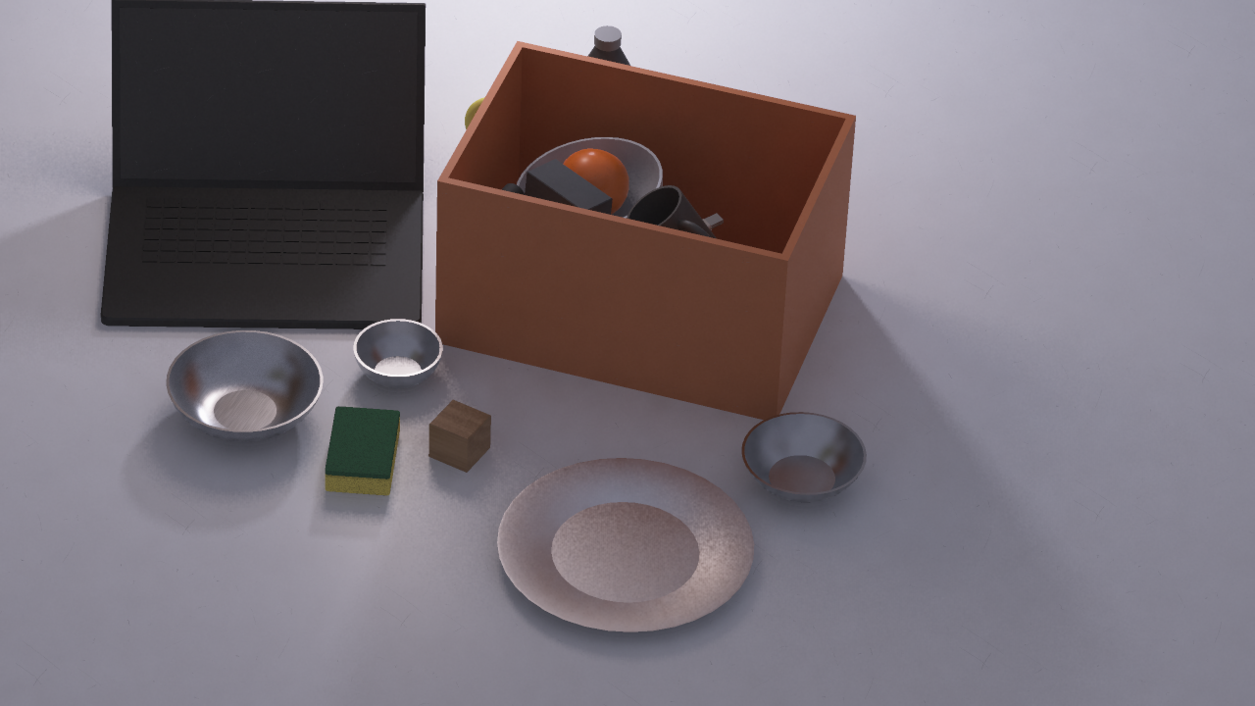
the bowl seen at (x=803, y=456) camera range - 5.05 meters
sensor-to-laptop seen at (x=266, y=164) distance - 5.34 meters
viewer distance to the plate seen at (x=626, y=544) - 4.94 meters
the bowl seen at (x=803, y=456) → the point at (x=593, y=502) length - 0.23 meters
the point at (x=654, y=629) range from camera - 4.83 meters
